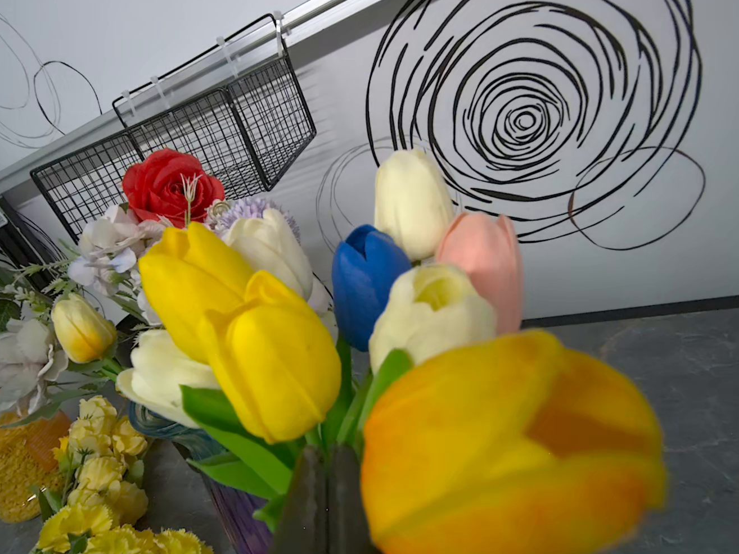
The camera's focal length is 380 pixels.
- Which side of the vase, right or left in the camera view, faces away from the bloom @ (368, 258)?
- left
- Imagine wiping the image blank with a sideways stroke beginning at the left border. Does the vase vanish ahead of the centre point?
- yes
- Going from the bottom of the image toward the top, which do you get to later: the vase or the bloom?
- the bloom
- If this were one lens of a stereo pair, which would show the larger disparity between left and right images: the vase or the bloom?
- the bloom
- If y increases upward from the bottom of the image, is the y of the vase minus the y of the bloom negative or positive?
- negative
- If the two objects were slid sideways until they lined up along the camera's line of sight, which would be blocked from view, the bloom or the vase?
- the vase
